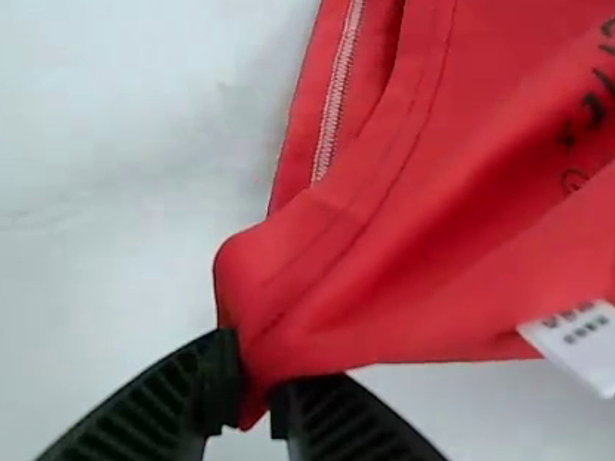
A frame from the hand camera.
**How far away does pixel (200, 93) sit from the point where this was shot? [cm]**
Approx. 30.3 cm.

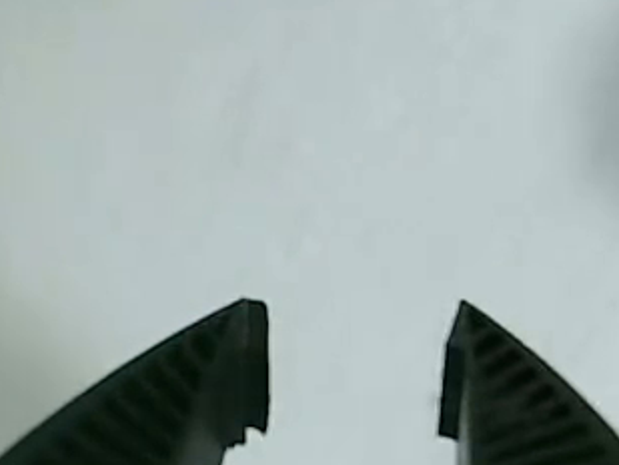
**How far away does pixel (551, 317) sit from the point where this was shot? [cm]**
Approx. 26.7 cm.

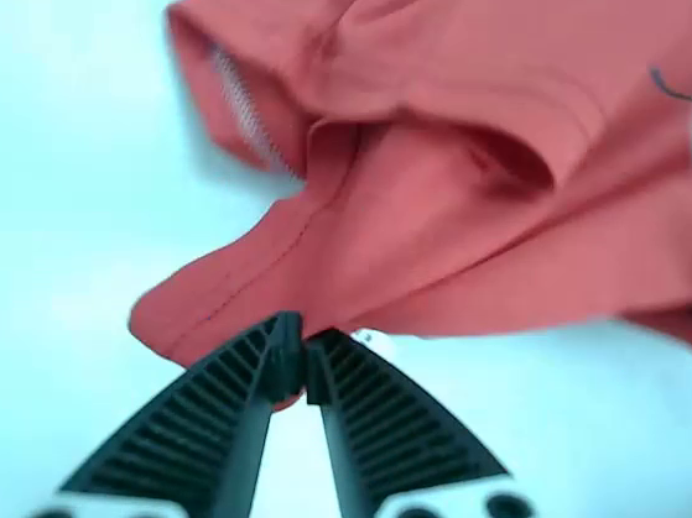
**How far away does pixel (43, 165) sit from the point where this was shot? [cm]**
Approx. 20.9 cm.

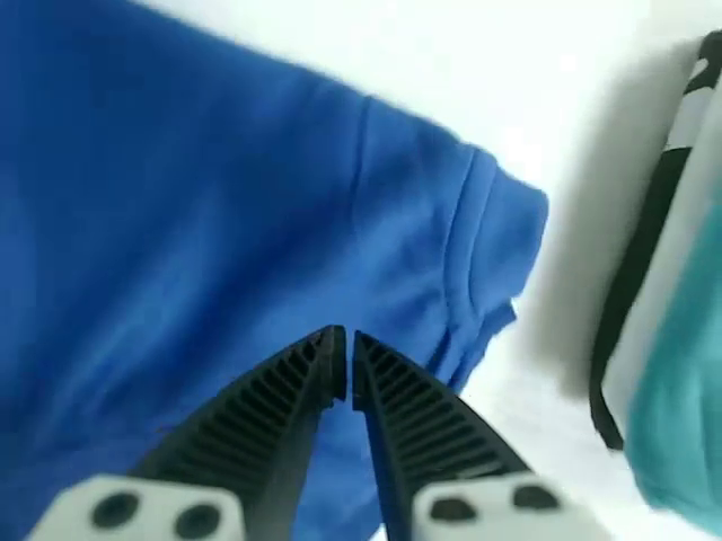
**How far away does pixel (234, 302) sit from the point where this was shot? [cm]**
Approx. 17.3 cm.

